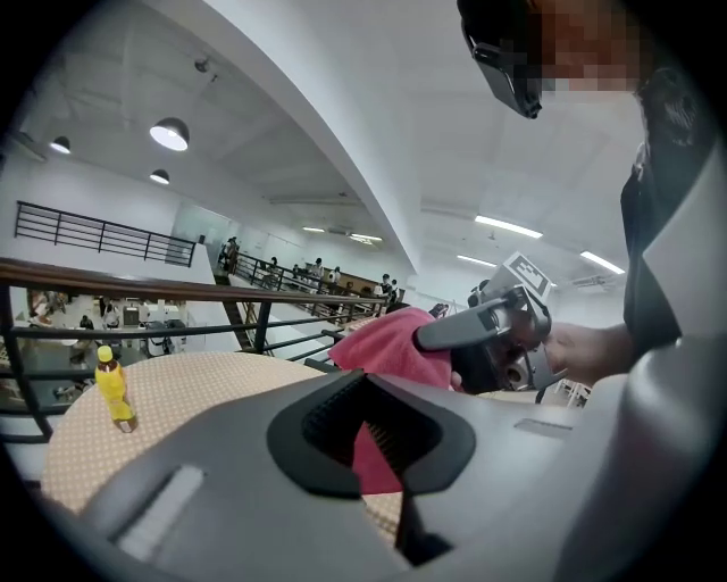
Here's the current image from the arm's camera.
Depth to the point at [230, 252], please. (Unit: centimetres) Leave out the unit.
628.0
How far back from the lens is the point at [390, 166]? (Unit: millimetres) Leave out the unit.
2221
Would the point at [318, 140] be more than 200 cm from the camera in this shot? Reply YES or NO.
NO
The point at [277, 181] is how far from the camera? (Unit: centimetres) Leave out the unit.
487.0
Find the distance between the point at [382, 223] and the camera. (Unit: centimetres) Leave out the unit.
277.3
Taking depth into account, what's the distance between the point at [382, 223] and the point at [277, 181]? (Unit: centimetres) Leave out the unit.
457.0
